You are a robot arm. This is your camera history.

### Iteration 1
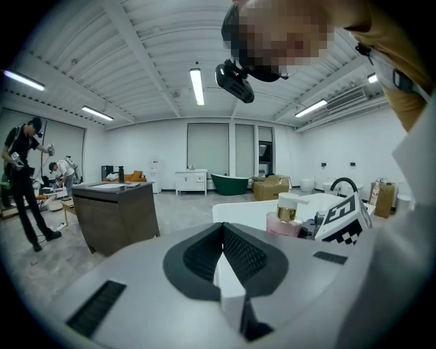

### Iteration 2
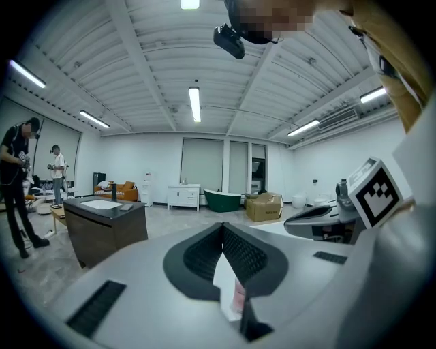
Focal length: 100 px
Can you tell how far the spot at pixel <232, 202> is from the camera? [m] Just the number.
3.0
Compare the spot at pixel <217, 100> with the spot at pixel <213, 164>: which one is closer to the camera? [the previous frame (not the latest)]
spot at pixel <217, 100>
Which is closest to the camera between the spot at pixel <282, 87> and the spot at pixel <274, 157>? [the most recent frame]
spot at pixel <282, 87>
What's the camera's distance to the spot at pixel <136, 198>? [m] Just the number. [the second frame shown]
2.9
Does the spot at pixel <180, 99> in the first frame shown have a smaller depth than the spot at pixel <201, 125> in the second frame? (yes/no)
Yes
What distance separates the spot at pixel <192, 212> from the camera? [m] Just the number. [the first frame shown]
1.9
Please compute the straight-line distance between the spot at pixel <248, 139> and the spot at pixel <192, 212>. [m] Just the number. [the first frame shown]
3.1
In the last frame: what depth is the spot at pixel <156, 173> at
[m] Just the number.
3.1
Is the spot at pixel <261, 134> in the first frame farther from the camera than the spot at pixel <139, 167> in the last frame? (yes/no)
Yes
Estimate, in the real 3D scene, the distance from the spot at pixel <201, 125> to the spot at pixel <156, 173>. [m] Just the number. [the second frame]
2.2
